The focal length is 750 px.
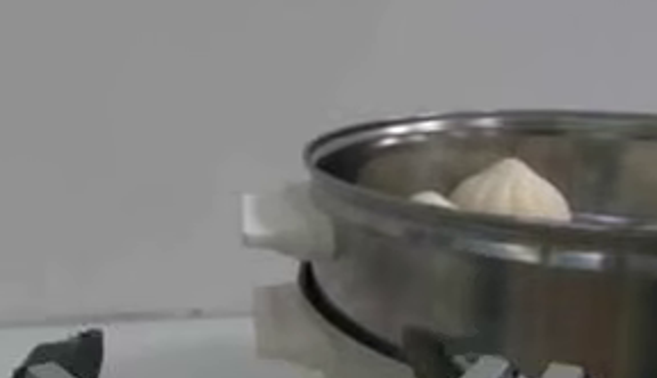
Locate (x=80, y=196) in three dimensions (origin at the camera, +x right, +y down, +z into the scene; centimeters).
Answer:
(-23.6, 0.8, 68.7)

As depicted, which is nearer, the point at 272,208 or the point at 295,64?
the point at 272,208

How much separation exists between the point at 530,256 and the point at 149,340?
1.539 feet

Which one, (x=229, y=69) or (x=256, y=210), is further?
(x=229, y=69)

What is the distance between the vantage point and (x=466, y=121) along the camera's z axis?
0.54 meters

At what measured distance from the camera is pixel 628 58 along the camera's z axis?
0.75 m

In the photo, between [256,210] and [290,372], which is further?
[290,372]

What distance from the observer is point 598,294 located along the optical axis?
0.29m

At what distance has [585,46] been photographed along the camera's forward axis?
738 mm

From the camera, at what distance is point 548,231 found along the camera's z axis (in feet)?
0.96

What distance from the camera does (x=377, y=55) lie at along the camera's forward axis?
2.312ft

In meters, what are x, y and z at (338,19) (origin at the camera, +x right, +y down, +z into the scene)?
(0.007, -0.155, 0.689)

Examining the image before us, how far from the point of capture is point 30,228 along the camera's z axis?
27.01 inches

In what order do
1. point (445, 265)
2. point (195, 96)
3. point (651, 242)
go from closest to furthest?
point (651, 242)
point (445, 265)
point (195, 96)

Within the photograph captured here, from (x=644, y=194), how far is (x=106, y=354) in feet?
1.47

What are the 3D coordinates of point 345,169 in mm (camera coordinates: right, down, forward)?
(9, -12, 471)

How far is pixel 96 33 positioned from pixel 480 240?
0.47m

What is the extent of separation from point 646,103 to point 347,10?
1.001 ft

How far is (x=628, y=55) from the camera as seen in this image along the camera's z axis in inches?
29.45

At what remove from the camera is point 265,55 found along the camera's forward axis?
0.69 metres

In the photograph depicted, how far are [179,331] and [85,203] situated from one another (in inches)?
5.91

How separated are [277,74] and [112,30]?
0.15m

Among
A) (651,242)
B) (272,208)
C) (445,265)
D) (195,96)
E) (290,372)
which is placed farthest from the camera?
(195,96)
